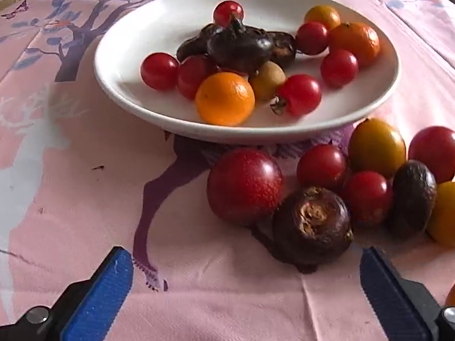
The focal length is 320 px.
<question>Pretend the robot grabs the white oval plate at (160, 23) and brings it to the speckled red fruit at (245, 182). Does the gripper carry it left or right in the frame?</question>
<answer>right</answer>
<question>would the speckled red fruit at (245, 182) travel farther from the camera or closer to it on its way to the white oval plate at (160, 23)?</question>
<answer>farther</answer>
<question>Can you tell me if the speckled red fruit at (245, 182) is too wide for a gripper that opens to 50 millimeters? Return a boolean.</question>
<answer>False</answer>
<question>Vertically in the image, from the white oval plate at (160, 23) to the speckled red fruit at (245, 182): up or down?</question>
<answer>down</answer>
